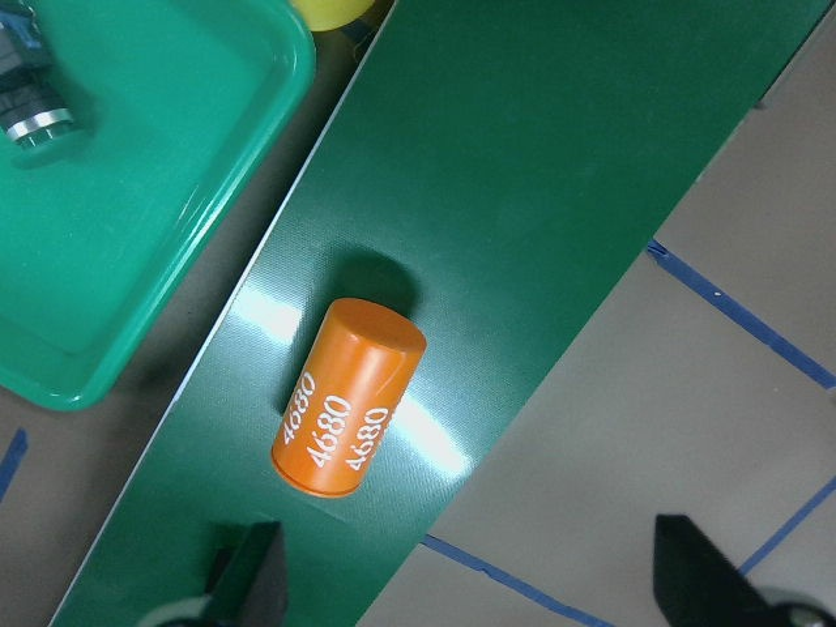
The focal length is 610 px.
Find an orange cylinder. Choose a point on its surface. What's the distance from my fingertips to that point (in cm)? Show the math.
Where the fingertips would meet: at (465, 532), depth ≈ 16.0 cm
Orange cylinder: at (367, 352), depth ≈ 23.8 cm
Ahead = object depth − fingertip depth = 23.8 − 16.0 = 7.8 cm
Right of the fingertips ≈ -3.2 cm
Down from the fingertips ≈ -4.3 cm
Distance = √(ahead² + right² + down²) = √(7.8² + (-3.2)² + (-4.3)²) = 9.5 cm
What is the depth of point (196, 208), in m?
0.303
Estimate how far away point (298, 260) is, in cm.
27.0
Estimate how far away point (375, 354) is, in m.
0.238
